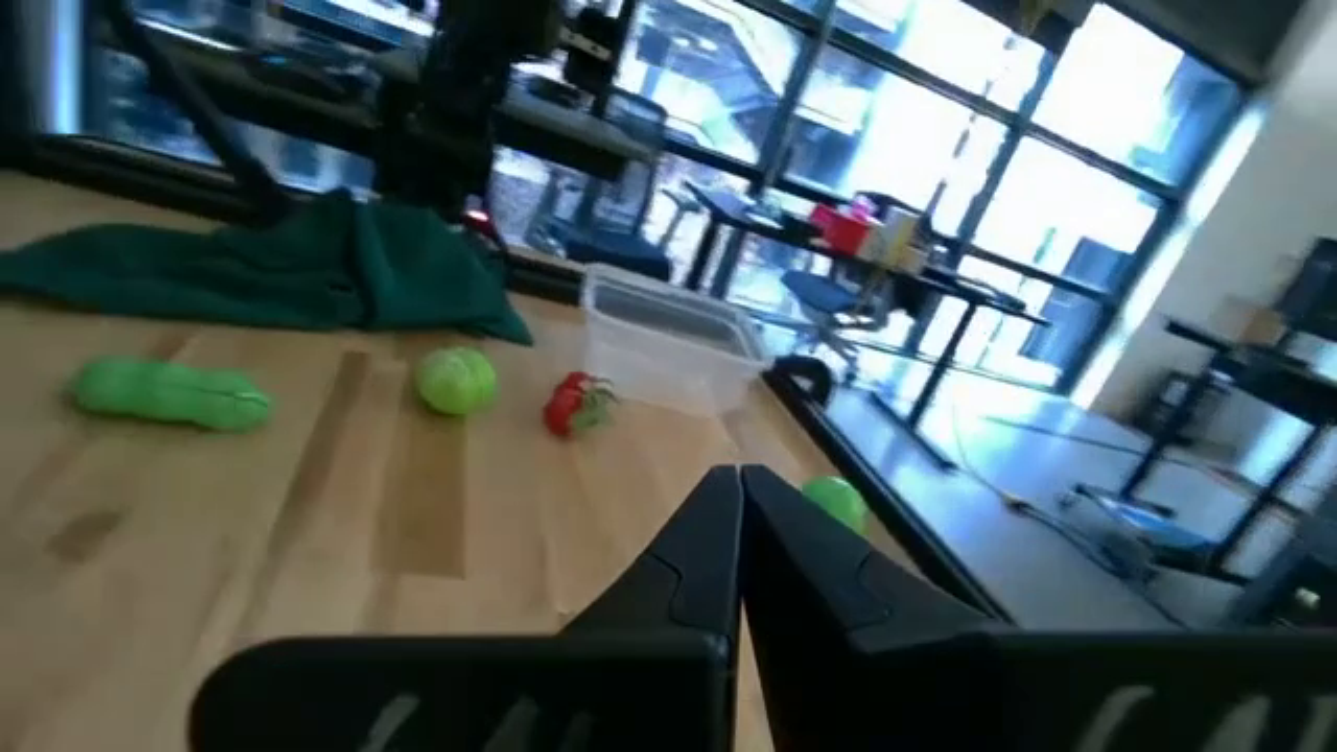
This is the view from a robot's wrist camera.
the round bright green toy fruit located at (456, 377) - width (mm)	51
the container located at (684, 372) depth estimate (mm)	608
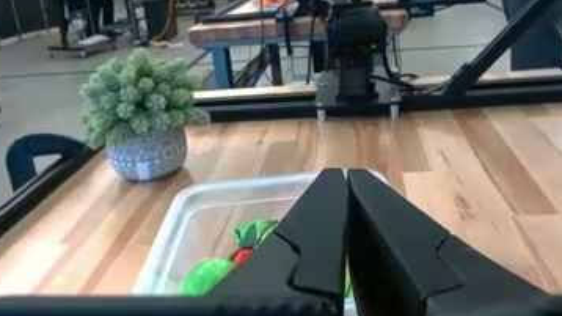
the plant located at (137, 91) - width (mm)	131
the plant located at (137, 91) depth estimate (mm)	572
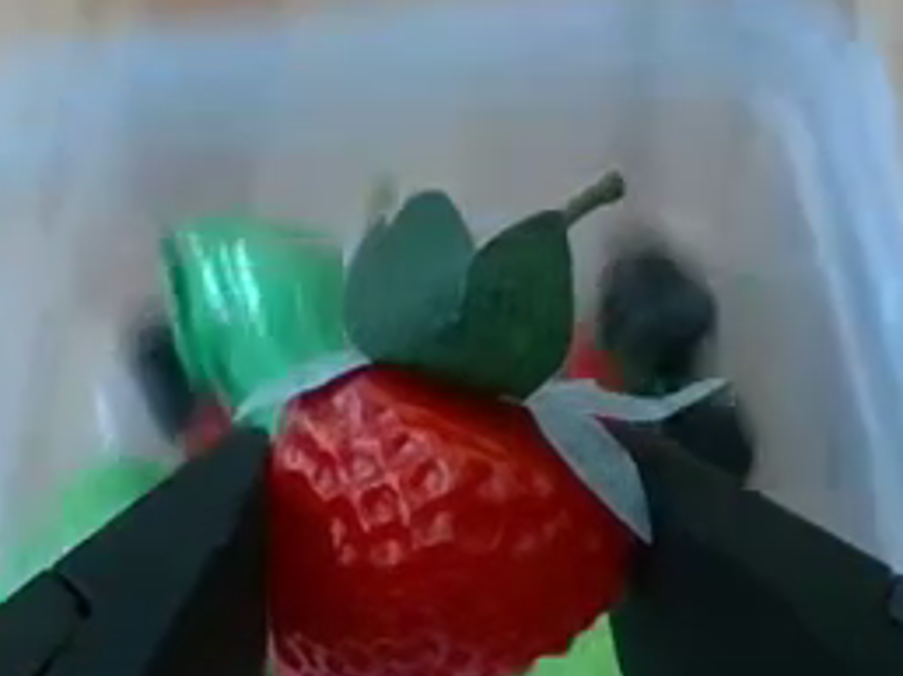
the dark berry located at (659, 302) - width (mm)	27
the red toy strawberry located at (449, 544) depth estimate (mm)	87
